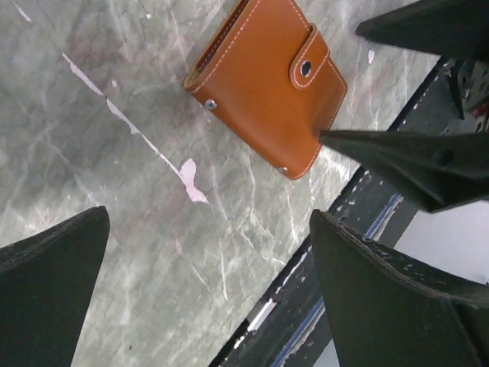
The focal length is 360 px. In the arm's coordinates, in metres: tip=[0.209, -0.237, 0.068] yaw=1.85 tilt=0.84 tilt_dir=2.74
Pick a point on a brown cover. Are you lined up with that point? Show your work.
Brown cover: at (277, 106)
Spot straight below the gripper: (150, 182)
Offset right in the picture ≈ 0.075 m
Offset up in the picture ≈ 0.040 m
Picture right, in the arm's axes = (cos(yaw), sin(yaw)) = (cos(1.85), sin(1.85)) = (-0.276, 0.961)
Picture up, in the arm's axes = (-sin(yaw), cos(yaw)) = (-0.961, -0.276)
Move = offset right × picture right + offset up × picture up = 0.075 × (-0.276, 0.961) + 0.040 × (-0.961, -0.276) = (-0.059, 0.061) m
Goal = tip + move = (0.209, -0.237) + (-0.059, 0.061) = (0.150, -0.176) m
Distance to move = √((-0.059)² + 0.061²) = 0.085 m
Lined up (within 0.02 m)? 0.085 ≥ 0.02, so no
